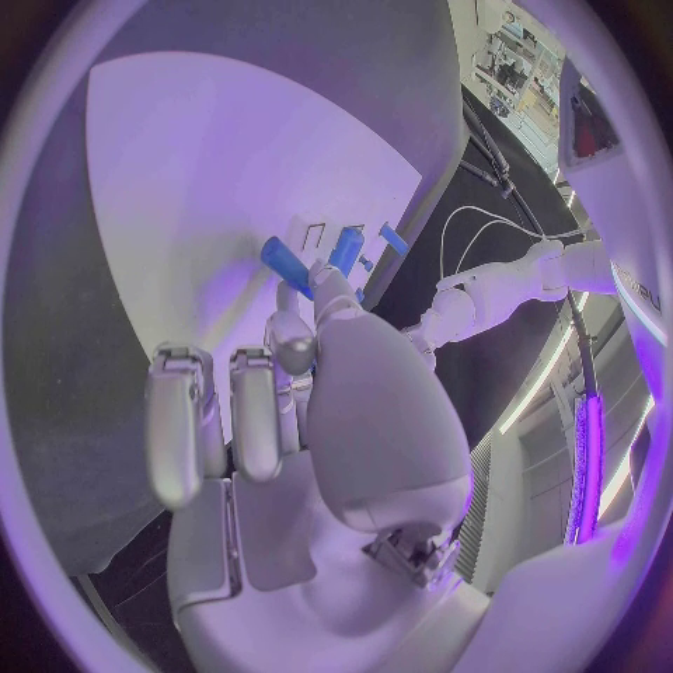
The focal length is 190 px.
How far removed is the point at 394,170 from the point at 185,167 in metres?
0.210

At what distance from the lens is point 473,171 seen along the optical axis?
0.453 metres

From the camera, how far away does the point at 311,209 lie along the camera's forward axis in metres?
0.129

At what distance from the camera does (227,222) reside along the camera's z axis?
0.084m

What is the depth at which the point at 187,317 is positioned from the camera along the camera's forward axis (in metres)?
0.095

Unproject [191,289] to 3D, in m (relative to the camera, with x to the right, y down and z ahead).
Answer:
(-0.077, -0.021, 0.088)

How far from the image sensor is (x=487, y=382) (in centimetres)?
86.6

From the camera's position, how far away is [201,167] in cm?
5.6

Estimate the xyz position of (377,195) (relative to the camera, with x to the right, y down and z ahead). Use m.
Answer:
(0.054, -0.126, 0.188)

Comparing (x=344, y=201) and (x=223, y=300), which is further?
(x=344, y=201)

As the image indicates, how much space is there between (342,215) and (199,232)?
0.126m

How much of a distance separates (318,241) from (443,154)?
14.56 inches

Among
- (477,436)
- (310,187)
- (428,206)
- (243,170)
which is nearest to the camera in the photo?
(243,170)

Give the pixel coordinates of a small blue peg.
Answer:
[285,261]

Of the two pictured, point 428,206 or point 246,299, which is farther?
point 428,206

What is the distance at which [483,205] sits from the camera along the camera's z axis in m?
0.484

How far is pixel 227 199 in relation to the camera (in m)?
0.076

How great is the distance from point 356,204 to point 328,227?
0.181 feet
